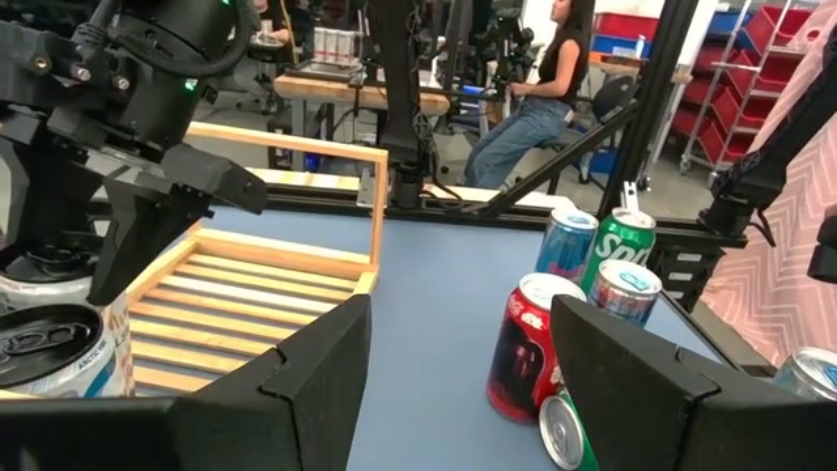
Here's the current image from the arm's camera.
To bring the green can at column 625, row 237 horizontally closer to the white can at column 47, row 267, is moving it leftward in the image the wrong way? No
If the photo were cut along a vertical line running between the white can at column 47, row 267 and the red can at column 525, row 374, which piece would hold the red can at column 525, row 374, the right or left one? Right
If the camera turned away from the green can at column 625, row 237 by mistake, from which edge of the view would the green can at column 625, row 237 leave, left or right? Right
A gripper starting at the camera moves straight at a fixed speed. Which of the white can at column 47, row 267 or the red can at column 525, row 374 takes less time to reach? The white can
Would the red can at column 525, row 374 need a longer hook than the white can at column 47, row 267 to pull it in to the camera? Yes
